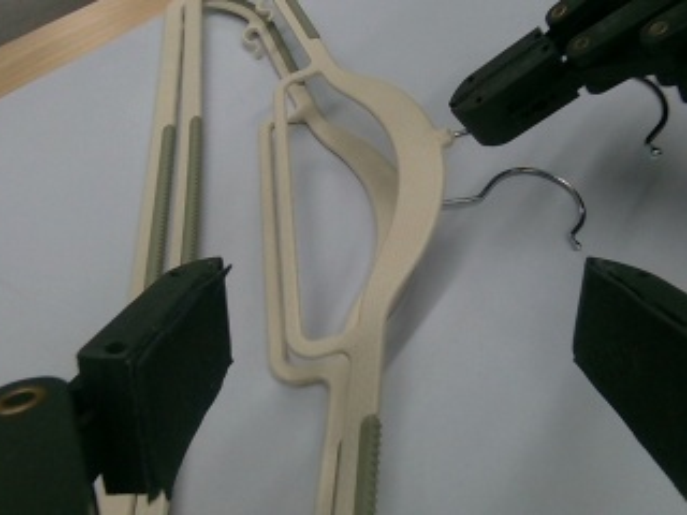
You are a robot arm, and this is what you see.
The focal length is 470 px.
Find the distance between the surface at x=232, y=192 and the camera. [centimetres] approximately 23.3 centimetres
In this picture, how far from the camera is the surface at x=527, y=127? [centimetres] approximately 17.3 centimetres
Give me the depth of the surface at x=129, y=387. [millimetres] approximately 65 millimetres
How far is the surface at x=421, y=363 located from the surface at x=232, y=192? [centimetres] approximately 12.5 centimetres
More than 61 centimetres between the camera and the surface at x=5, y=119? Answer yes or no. no
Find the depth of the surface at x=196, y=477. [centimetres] approximately 15.9 centimetres
